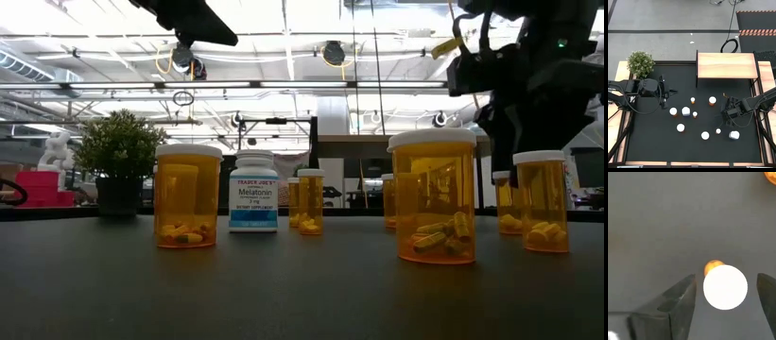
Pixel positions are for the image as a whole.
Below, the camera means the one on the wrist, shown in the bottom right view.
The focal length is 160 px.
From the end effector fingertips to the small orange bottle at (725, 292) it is 0.7 inches.
